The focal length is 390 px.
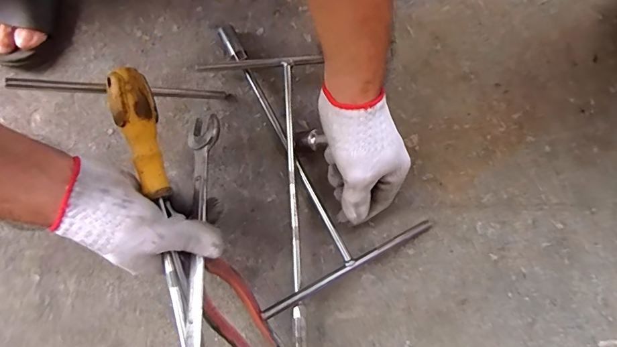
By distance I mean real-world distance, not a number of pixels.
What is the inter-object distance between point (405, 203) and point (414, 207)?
10 millimetres

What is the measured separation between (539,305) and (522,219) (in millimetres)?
90

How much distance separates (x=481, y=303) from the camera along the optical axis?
0.41 metres

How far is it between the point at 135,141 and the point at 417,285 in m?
0.31

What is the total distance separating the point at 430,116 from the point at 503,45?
13.2 centimetres

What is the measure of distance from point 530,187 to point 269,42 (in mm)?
340

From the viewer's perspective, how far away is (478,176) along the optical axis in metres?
0.44

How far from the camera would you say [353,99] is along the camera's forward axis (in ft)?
1.03

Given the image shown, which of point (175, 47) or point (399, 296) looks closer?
point (399, 296)

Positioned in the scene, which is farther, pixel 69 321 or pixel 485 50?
pixel 485 50

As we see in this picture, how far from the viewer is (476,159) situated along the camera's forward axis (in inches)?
17.34

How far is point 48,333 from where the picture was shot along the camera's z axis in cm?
39.6

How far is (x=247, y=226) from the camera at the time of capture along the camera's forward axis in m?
0.42

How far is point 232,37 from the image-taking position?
1.465 feet

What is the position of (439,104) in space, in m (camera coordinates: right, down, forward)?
(0.152, -0.081, 0.454)

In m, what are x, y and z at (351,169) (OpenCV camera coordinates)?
(0.037, -0.003, 0.336)

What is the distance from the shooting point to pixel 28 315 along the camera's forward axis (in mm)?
401

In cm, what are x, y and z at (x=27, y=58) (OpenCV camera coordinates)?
(-31.4, -12.9, 43.7)

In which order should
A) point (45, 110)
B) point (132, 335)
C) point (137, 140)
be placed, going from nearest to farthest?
point (137, 140), point (132, 335), point (45, 110)

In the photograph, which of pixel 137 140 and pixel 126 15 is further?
pixel 126 15

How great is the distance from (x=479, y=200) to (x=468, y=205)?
0.55 inches

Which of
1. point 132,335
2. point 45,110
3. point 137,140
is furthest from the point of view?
point 45,110

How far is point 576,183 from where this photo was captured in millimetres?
436
